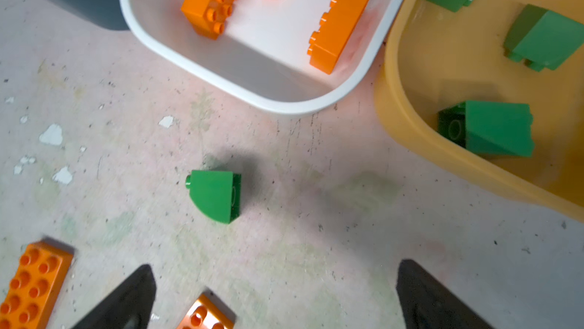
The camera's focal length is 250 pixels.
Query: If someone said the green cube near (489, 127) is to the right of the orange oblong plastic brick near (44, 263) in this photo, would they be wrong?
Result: no
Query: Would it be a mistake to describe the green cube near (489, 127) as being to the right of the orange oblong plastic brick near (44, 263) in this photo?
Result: no
